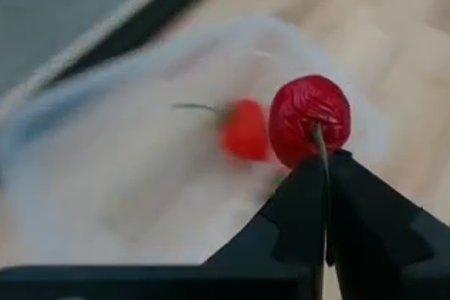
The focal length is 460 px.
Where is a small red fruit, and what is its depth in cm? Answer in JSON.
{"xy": [311, 104], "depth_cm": 11.5}
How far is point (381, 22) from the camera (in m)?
0.421
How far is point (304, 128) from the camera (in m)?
0.117
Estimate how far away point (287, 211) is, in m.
0.075
